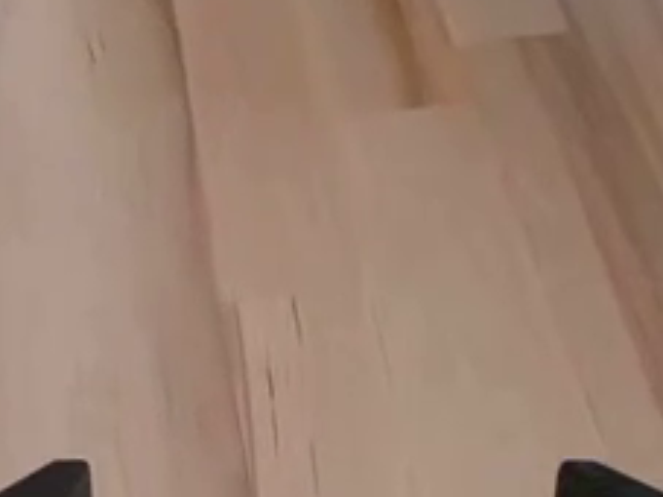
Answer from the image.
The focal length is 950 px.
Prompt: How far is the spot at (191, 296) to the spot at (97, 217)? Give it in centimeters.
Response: 4.2 centimeters

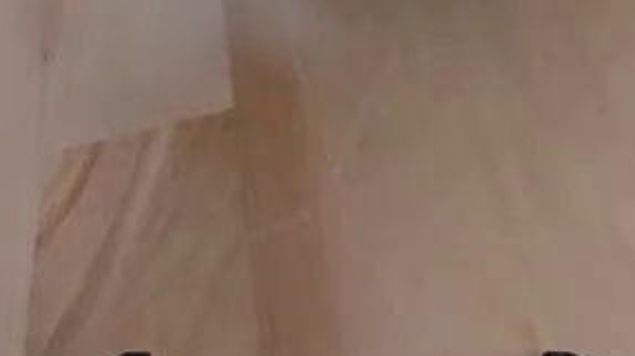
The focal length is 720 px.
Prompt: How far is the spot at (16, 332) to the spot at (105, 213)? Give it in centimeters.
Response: 3.1 centimeters

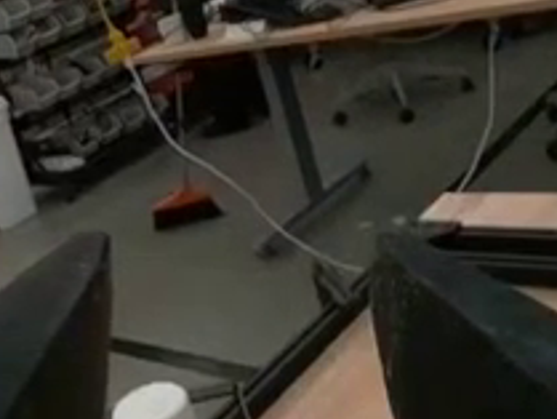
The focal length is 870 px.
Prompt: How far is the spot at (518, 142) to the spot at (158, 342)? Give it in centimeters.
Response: 151.6 centimeters

